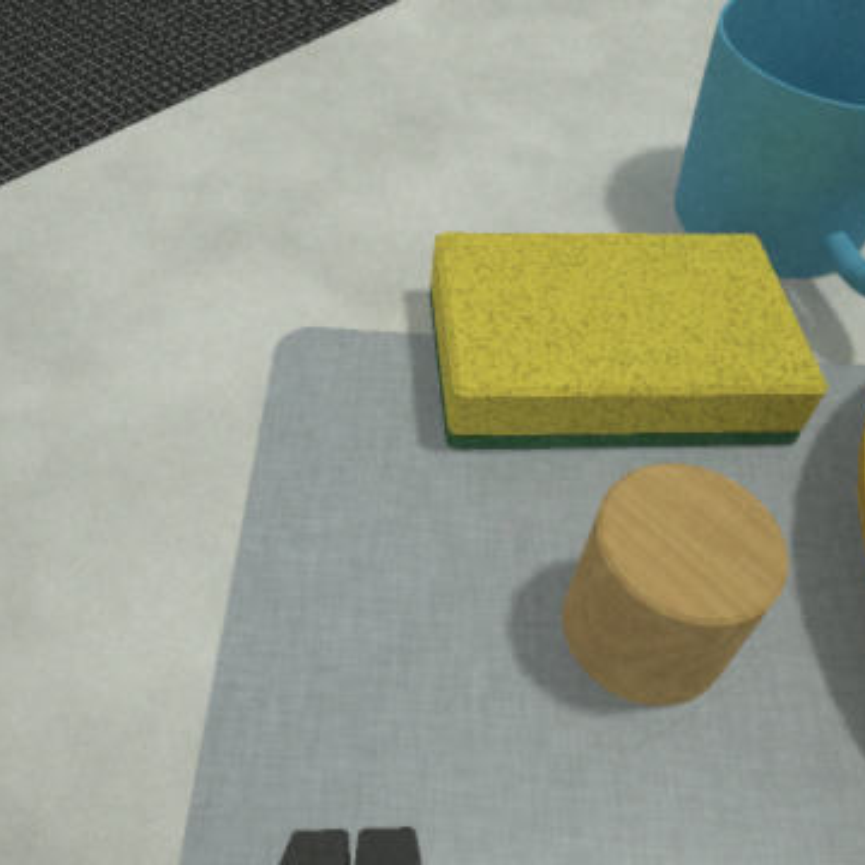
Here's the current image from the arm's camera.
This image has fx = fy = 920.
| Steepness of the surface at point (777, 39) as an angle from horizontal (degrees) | 87 |
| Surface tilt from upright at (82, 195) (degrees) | 90 |
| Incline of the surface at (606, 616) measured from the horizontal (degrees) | 90 |
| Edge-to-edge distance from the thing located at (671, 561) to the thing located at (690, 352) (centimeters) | 3.8 |
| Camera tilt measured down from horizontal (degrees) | 50 |
